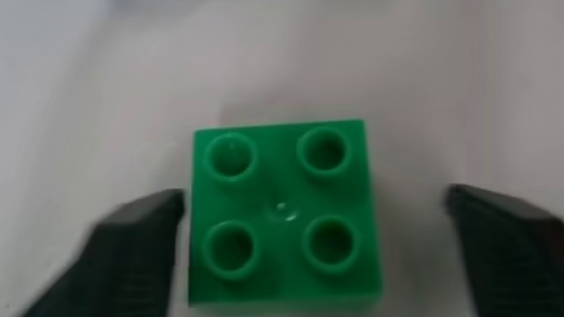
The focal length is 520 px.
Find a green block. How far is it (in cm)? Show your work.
Position in the image: (281, 195)
Edges: (278, 124), (285, 308)
Size in pixels = √((285 - 278)² + (308 - 124)²) = 184 px
True size ≈ 3.3 cm
Depth = focal length · true size / size in pixels = 520 · 3.3 / 184 = 9.3 cm
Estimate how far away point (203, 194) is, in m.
0.09
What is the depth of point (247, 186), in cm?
9.4
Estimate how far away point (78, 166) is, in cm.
12.6
